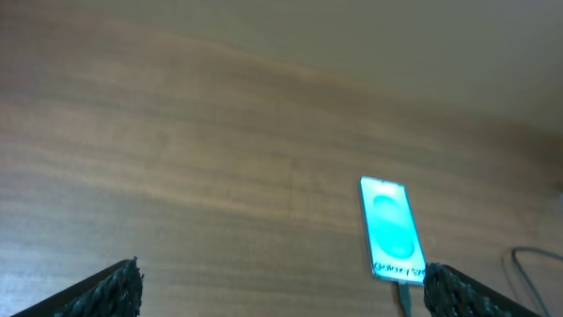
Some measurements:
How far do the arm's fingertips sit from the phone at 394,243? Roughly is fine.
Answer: about 0.30 meters
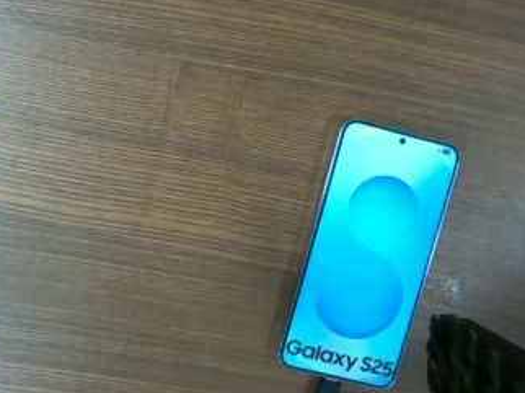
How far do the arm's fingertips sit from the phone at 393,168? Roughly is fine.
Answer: about 0.23 meters
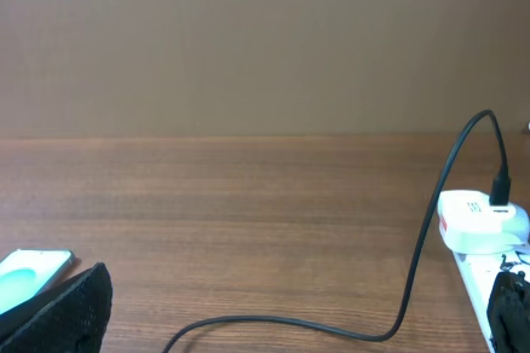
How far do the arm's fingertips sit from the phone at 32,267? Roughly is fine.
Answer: about 0.38 meters
